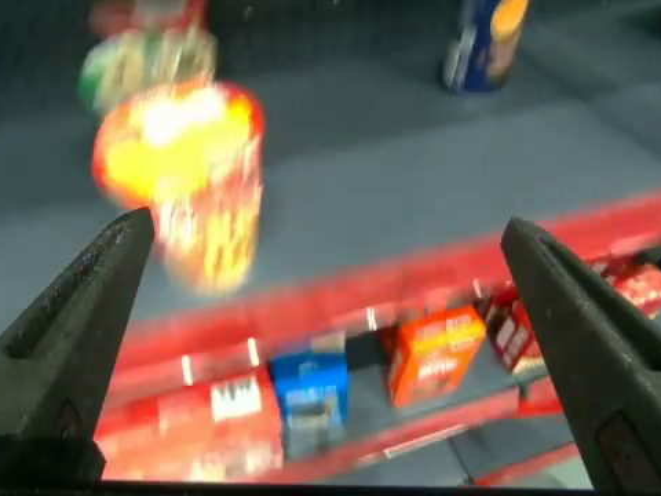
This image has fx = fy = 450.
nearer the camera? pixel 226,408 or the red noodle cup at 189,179 red noodle cup at 189,179
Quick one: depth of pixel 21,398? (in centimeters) 6.5
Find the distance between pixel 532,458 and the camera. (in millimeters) 1018
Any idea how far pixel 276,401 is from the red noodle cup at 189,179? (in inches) 13.9
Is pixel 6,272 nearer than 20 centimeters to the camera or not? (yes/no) no
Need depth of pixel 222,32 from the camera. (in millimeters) 454
